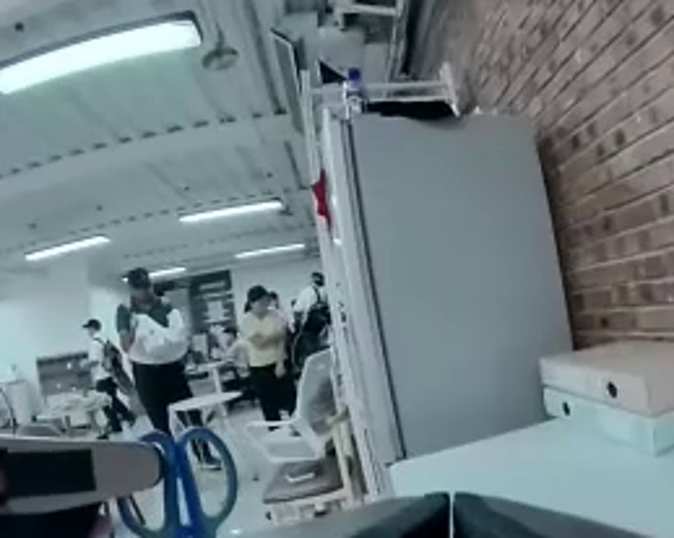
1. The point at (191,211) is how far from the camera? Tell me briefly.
The point at (191,211) lies at roughly 3.825 m from the camera.
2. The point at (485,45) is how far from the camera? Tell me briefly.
The point at (485,45) lies at roughly 1.319 m from the camera.
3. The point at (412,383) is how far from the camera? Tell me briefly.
The point at (412,383) lies at roughly 0.861 m from the camera.
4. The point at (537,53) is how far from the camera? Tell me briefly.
The point at (537,53) lies at roughly 0.976 m from the camera.
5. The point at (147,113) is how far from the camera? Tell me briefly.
The point at (147,113) lies at roughly 3.332 m from the camera.
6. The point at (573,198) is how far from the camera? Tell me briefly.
The point at (573,198) lies at roughly 0.911 m from the camera.
